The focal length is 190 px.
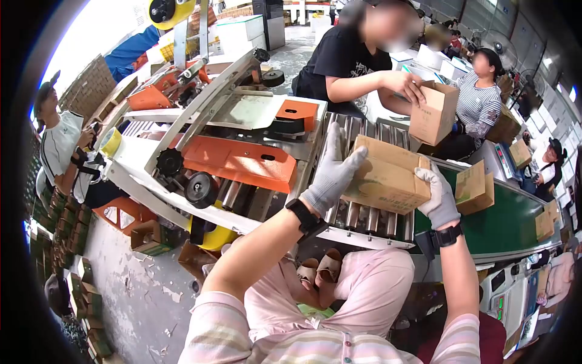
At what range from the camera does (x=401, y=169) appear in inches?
13.46

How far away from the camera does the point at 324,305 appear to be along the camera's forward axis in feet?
2.084

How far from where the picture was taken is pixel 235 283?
24.3 centimetres

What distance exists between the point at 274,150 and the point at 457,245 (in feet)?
1.532

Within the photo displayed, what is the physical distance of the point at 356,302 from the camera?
1.387 feet

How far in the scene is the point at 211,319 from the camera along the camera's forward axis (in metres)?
0.170

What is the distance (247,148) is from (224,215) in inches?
7.36

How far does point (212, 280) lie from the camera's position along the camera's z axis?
235mm

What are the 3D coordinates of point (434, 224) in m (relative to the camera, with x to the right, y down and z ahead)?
(0.257, 0.075, 0.301)

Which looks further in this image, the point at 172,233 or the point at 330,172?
the point at 172,233

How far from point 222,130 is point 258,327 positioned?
0.667 m

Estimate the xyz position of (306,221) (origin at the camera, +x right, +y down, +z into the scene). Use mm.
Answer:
(1, 57, 303)

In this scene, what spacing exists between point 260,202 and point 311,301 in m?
0.436

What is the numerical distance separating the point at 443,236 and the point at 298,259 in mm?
730

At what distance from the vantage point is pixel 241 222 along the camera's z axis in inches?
18.05

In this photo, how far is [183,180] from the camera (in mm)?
359

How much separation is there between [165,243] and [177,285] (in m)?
0.278

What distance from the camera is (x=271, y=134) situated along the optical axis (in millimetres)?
612

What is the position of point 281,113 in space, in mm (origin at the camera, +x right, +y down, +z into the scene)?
(-73, -218, 520)
